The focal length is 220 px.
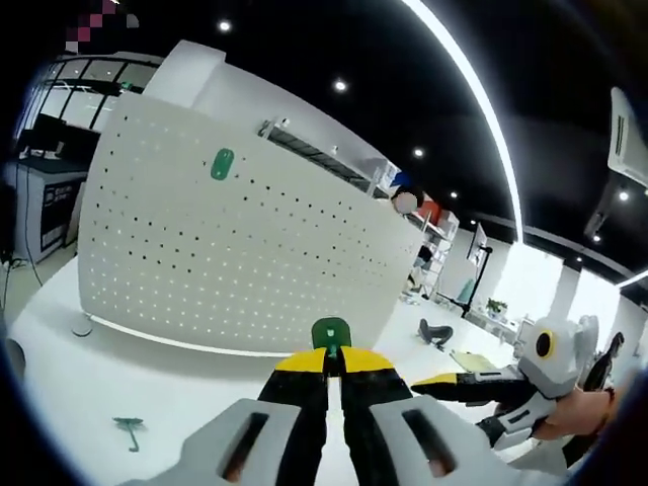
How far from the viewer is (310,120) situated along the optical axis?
260.3cm

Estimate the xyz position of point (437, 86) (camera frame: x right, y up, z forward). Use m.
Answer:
(1.189, 1.764, 1.611)

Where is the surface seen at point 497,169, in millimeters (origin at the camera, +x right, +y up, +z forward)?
(2668, 1242, 2436)

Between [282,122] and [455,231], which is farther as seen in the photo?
[455,231]

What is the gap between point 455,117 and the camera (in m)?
1.97

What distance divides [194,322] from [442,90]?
2.73m

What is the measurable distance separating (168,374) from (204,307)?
13.3 centimetres

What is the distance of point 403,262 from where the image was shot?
51.9 cm

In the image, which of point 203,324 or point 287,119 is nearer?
point 203,324

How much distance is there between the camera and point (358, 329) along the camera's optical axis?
1.670ft

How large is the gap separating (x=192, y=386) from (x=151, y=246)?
216 millimetres

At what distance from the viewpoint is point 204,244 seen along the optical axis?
0.897 feet

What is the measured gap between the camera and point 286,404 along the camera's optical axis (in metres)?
0.06

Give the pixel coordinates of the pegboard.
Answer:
(234, 253)

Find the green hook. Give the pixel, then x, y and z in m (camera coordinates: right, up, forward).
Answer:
(331, 334), at (0.002, -0.053, 0.123)

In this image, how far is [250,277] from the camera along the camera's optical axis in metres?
0.33

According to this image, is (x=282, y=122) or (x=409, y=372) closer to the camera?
(x=409, y=372)

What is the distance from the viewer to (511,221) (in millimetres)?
3573

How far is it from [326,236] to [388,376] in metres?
0.32
